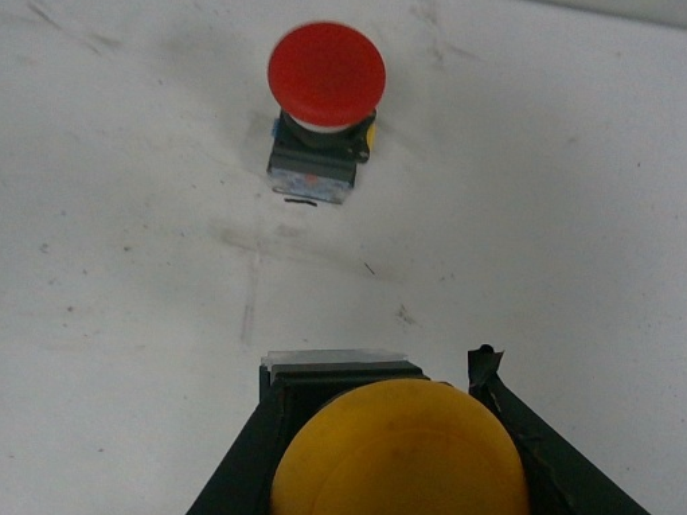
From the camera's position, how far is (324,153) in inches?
8.09

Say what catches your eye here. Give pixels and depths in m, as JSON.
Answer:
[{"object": "yellow button", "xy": [399, 480], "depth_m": 0.070}, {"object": "red button", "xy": [324, 85], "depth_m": 0.174}]

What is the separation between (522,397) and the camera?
22.8 cm

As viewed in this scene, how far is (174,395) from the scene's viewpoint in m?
0.21

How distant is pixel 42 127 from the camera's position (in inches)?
9.33

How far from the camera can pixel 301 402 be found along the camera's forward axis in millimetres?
96

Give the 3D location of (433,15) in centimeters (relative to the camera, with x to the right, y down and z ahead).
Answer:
(4.6, -12.5, 27.9)

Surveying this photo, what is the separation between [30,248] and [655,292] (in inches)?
10.95

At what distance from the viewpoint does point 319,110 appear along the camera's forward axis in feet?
0.56

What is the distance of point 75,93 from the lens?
24.4 centimetres

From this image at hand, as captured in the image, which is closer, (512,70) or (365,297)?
(365,297)

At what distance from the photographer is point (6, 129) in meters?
0.23

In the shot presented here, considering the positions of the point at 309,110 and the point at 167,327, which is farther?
the point at 167,327

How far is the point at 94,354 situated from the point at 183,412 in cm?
4.3

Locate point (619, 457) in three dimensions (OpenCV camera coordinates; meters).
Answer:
(0.115, 0.084, 0.226)

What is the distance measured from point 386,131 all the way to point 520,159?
0.07 meters

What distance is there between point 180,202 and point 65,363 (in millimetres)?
82

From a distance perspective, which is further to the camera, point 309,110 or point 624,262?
point 624,262
